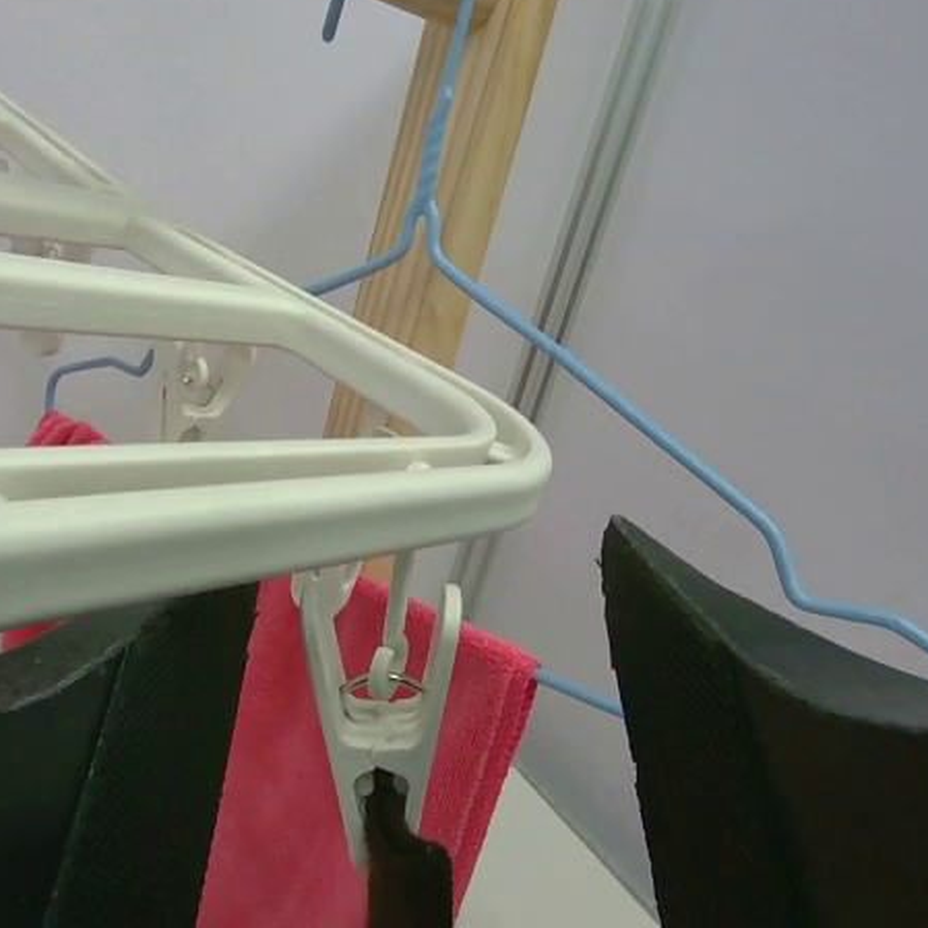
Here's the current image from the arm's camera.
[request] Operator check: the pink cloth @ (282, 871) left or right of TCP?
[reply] left
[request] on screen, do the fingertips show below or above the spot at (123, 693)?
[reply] above
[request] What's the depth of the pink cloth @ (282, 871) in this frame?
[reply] 31.2 centimeters
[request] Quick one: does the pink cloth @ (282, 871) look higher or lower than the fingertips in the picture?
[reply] lower
